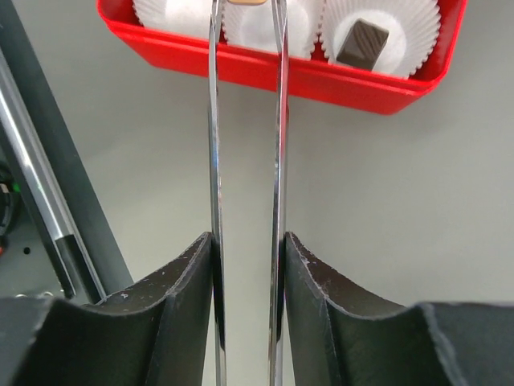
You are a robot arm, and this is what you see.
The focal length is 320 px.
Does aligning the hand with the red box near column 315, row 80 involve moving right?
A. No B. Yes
B
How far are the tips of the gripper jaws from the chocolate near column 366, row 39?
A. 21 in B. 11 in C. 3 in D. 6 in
D
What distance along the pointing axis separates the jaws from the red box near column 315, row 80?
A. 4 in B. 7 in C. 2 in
A
